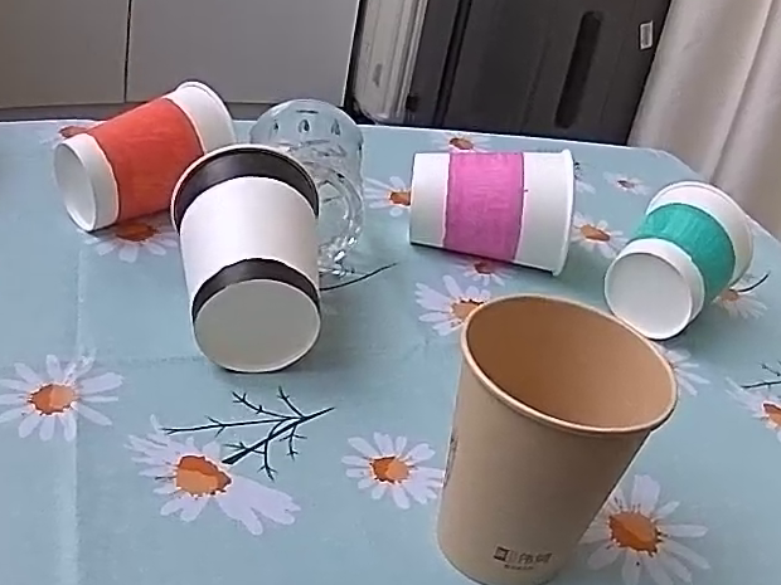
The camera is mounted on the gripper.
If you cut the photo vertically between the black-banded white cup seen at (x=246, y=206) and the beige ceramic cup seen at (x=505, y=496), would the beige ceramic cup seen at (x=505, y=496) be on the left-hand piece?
No

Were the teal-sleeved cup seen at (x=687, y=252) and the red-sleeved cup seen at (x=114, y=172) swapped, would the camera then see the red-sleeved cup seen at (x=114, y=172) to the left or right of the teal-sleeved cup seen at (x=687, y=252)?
Right

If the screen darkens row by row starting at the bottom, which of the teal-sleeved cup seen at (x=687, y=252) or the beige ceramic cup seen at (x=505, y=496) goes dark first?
The beige ceramic cup

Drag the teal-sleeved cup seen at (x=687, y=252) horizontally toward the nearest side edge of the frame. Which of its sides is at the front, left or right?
Right

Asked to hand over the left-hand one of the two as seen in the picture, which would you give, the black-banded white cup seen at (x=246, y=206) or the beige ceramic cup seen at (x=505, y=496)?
The black-banded white cup

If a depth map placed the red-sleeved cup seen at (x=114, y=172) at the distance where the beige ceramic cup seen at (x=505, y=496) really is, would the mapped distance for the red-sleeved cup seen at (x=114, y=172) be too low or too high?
Too low

